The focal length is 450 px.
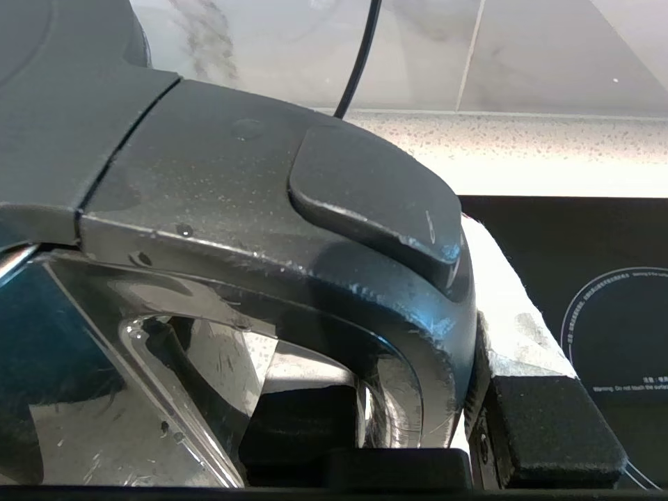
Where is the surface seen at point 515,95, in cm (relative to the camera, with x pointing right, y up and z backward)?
(17.1, 14.6, -41.2)

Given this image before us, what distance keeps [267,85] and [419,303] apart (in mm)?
376

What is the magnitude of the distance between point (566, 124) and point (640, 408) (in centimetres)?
27.4

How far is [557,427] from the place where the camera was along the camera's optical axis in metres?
0.068

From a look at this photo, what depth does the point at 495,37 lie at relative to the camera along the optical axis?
37.3cm

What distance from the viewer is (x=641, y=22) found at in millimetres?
362

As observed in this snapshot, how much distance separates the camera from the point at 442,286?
0.248 feet

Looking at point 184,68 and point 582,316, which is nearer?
point 582,316

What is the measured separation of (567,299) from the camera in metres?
0.330

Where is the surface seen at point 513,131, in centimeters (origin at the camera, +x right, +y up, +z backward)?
(17.6, 11.6, -42.8)

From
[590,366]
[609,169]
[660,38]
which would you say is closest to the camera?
[590,366]

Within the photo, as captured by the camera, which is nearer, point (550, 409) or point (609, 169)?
point (550, 409)

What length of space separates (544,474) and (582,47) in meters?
0.423

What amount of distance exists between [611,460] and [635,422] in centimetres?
27.0

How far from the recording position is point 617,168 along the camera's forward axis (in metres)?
0.434

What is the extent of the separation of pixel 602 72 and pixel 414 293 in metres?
0.433

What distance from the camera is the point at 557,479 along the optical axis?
6.4 centimetres

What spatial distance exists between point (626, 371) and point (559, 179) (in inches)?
7.93

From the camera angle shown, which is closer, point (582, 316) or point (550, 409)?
point (550, 409)

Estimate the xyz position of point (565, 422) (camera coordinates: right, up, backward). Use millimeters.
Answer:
(37, -27, -69)

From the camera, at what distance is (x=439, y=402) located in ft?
0.270

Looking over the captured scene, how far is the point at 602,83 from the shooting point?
402 mm

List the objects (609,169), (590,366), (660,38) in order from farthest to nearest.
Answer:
(609,169) > (660,38) > (590,366)
